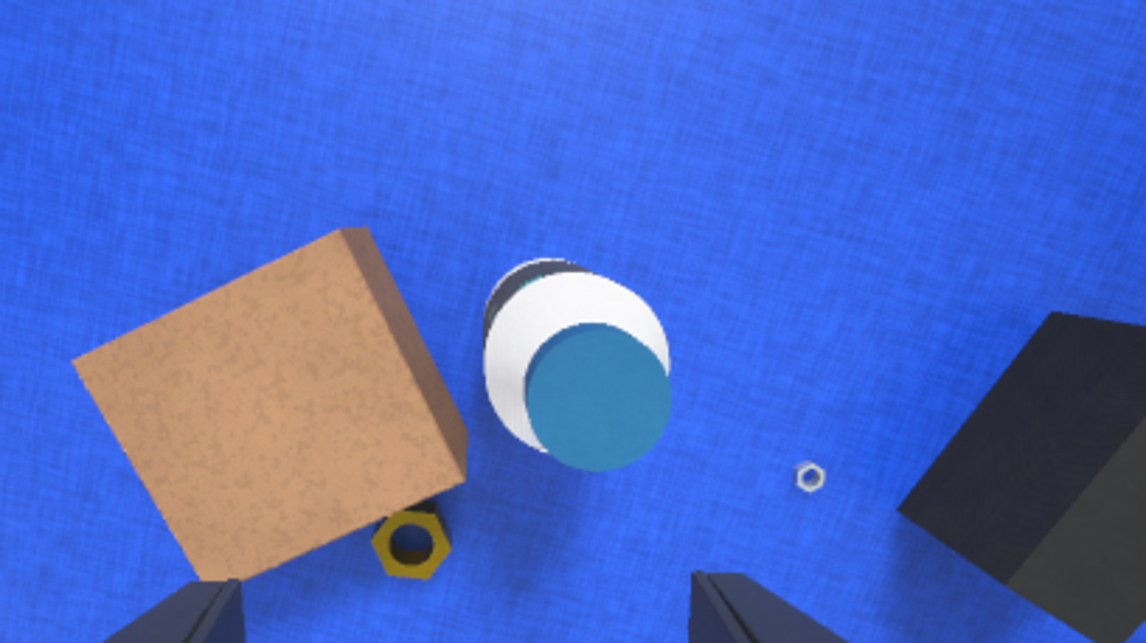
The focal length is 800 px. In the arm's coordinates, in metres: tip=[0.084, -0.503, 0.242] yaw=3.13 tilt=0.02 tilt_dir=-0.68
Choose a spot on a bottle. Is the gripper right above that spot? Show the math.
Bottle: pixel (582, 372)
Spot straight below the gripper: (473, 378)
Error right in the image ~ 0.023 m
Error up in the image ~ 0.025 m
Image right, in the arm's axes = (cos(yaw), sin(yaw)) = (cos(3.13), sin(3.13)) = (-1.000, 0.012)
Image up, in the arm's axes = (-sin(yaw), cos(yaw)) = (-0.012, -1.000)
Move = error right * image right + error up * image up = 0.023 * (-1.000, 0.012) + 0.025 * (-0.012, -1.000) = (-0.023, -0.025) m
Target = tip + move = (0.084, -0.503) + (-0.023, -0.025) = (0.061, -0.528) m
Distance to move = sqrt((-0.023)**2 + (-0.025)**2) = 0.034 m
Lined up (within 0.02 m)? 0.034 >= 0.02, so no
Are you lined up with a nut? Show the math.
Nut: pixel (414, 560)
Spot straight below the gripper: (473, 378)
Error right in the image ~ -0.023 m
Error up in the image ~ -0.067 m
Image right, in the arm's axes = (cos(yaw), sin(yaw)) = (cos(3.13), sin(3.13)) = (-1.000, 0.012)
Image up, in the arm's axes = (-sin(yaw), cos(yaw)) = (-0.012, -1.000)
Move = error right * image right + error up * image up = -0.023 * (-1.000, 0.012) + (-0.067) * (-0.012, -1.000) = (0.024, 0.067) m
Target = tip + move = (0.084, -0.503) + (0.024, 0.067) = (0.108, -0.436) m
Distance to move = sqrt(0.024**2 + 0.067**2) = 0.071 m
Lined up (within 0.02 m)? 0.071 >= 0.02, so no
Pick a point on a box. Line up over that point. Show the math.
Box: pixel (282, 408)
Spot straight below the gripper: (473, 378)
Error right in the image ~ -0.055 m
Error up in the image ~ 0.003 m
Image right, in the arm's axes = (cos(yaw), sin(yaw)) = (cos(3.13), sin(3.13)) = (-1.000, 0.012)
Image up, in the arm's axes = (-sin(yaw), cos(yaw)) = (-0.012, -1.000)
Move = error right * image right + error up * image up = -0.055 * (-1.000, 0.012) + 0.003 * (-0.012, -1.000) = (0.055, -0.004) m
Target = tip + move = (0.084, -0.503) + (0.055, -0.004) = (0.139, -0.507) m
Distance to move = sqrt(0.055**2 + (-0.004)**2) = 0.055 m
Already lined up (within 0.02 m)? 0.055 >= 0.02, so no
